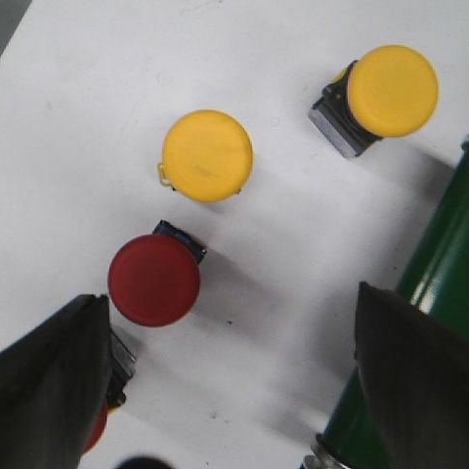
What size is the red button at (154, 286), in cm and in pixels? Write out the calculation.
Physical size: about 3.8 cm
Edge pixels: (154, 234), (154, 325)
Size in the image = 325 - 234 = 91 px
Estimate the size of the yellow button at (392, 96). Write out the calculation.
Physical size: about 3.8 cm
Edge pixels: (392, 45), (392, 136)
Size in the image = 136 - 45 = 91 px
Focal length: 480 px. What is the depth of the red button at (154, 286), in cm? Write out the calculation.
Depth = focal length * physical size / size in the image = 480 * 3.8 / 91 = 20.0 cm
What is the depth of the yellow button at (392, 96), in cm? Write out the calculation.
Depth = focal length * physical size / size in the image = 480 * 3.8 / 91 = 20.0 cm
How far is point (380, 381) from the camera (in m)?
0.106
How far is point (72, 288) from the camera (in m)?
0.271
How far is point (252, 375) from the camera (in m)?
0.277
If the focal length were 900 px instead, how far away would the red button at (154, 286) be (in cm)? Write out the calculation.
Depth = focal length * physical size / size in the image = 900 * 3.8 / 91 = 37.6 cm
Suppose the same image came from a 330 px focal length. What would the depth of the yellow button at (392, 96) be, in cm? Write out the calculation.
Depth = focal length * physical size / size in the image = 330 * 3.8 / 91 = 13.8 cm
